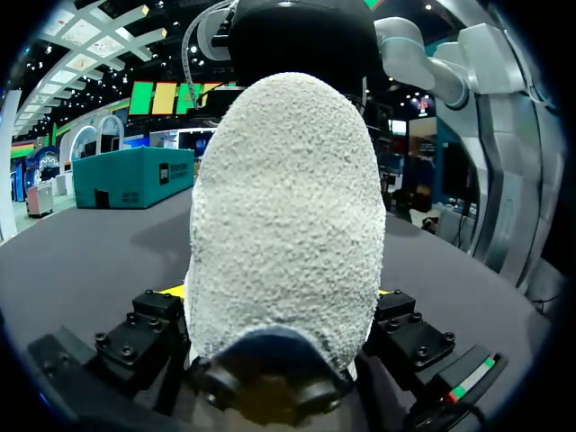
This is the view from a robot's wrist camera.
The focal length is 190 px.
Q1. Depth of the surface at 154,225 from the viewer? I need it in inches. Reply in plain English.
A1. The distance between the camera and the surface at 154,225 comes out to 10.7 in.

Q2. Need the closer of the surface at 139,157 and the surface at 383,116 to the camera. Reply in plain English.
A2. Of the two, the surface at 139,157 and the surface at 383,116, the one nearest the camera is the surface at 139,157.

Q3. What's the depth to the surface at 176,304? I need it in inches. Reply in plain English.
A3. The estimated depth of the surface at 176,304 from the camera is 2.8 in.

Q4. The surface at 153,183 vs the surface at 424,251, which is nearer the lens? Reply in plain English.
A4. Of the surface at 153,183 and the surface at 424,251, the one in front from the camera's view is the surface at 424,251.

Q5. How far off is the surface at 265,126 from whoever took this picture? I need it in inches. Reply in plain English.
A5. The depth of the surface at 265,126 is 2.2 in.

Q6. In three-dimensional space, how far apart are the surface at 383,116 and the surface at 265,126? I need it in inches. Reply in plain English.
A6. distance from the surface at 383,116 to the surface at 265,126 is roughly 120.2 in

